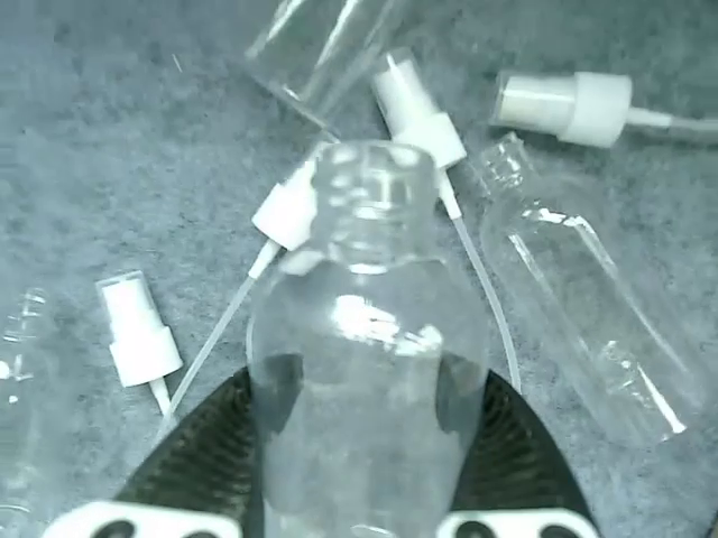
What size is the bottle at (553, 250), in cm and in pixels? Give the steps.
Physical size ≈ 13.5 cm
Endpoints: (485, 152), (679, 432)
Size in the image = √((679 - 485)² + (432 - 152)²) = 341 px
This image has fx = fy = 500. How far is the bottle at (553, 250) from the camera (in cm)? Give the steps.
Depth = focal length × physical size / size in the image = 500 × 13.5 / 341 = 19.8 cm
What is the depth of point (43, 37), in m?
0.19
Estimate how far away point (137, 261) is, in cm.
20.3
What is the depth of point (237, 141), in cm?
19.2
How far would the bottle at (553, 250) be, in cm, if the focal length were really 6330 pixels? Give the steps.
Depth = focal length × physical size / size in the image = 6330 × 13.5 / 341 = 250.6 cm
